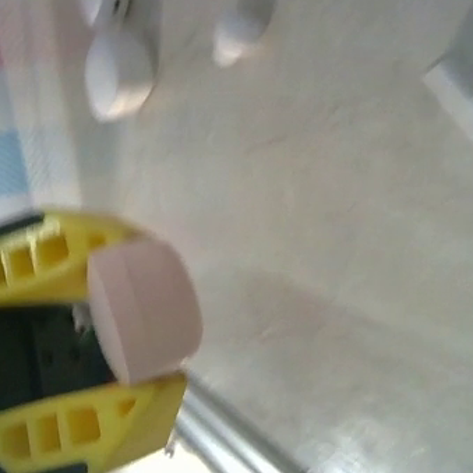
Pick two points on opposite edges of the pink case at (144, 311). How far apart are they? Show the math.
True span ≈ 3.9 cm
Edges: (123, 243), (164, 373)
Span in the image = √((164 - 123)² + (373 - 243)²) = 136 px
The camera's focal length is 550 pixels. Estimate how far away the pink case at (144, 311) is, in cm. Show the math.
Distance from the camera = focal length · true span / span in the image = 550 · 3.9 / 136 = 15.8 cm
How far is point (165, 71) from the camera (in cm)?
29.4
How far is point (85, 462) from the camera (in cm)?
16.1
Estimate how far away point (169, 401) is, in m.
0.17
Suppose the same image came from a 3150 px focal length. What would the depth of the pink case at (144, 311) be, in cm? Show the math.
Distance from the camera = focal length · true span / span in the image = 3150 · 3.9 / 136 = 90.3 cm
